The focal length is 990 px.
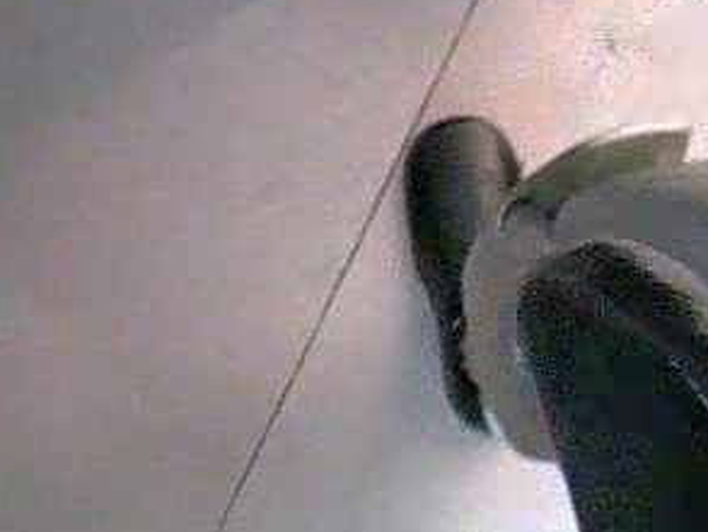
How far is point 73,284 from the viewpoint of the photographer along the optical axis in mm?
633

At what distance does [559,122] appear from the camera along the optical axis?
61.5cm

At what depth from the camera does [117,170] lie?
62.0 cm

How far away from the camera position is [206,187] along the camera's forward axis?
620 mm

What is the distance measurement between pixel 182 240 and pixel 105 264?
0.05 metres

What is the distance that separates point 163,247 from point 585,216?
42.7 cm

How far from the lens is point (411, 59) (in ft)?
1.99

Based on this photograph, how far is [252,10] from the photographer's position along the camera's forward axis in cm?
60.0

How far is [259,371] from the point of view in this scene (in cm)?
63.7

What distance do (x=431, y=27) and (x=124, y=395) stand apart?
30.3 centimetres

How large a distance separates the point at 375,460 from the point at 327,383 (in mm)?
58

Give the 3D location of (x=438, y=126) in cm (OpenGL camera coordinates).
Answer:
(4.9, 8.4, -60.9)

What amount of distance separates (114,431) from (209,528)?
0.09 m

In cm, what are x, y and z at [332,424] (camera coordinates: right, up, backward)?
(-1.6, -10.0, -64.0)

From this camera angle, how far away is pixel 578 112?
0.61 metres

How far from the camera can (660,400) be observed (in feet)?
0.27

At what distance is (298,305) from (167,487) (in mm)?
151

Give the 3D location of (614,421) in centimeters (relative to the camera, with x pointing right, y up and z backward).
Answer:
(2.2, -1.4, -9.2)
